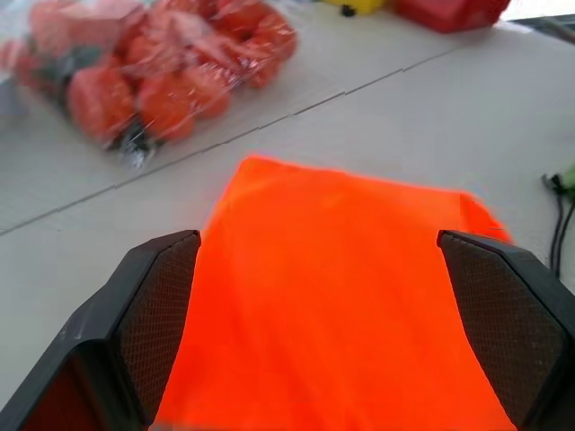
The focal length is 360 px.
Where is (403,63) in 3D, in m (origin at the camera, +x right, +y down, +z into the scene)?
(0.127, -0.169, 0.385)

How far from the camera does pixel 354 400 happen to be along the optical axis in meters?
0.133

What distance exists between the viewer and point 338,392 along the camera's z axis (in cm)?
13.4

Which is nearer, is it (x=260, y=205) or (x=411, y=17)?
(x=260, y=205)

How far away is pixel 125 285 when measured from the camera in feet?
0.215

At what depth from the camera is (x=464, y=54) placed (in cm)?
43.1

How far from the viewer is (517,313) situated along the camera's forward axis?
0.068 metres

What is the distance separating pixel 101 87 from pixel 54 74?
0.038 m

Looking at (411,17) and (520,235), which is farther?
(411,17)

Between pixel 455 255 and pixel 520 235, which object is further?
pixel 520 235

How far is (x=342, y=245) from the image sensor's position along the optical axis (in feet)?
0.599

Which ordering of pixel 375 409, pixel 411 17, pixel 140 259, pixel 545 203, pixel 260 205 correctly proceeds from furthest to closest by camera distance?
1. pixel 411 17
2. pixel 545 203
3. pixel 260 205
4. pixel 375 409
5. pixel 140 259

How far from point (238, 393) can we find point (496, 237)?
0.161 metres

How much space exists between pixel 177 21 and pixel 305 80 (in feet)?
0.390

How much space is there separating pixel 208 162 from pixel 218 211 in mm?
49

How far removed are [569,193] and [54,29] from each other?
36.2 centimetres

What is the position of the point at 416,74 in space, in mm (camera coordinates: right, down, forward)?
(134, -148, 367)

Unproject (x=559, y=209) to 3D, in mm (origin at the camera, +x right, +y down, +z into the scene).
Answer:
(186, -5, 240)

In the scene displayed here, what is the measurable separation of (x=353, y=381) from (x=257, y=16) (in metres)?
0.286

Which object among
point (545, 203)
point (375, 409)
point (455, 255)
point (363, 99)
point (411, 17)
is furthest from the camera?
point (411, 17)

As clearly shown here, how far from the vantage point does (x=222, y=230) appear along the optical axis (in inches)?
7.11

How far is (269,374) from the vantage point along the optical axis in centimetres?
13.7

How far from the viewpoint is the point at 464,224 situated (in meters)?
0.202
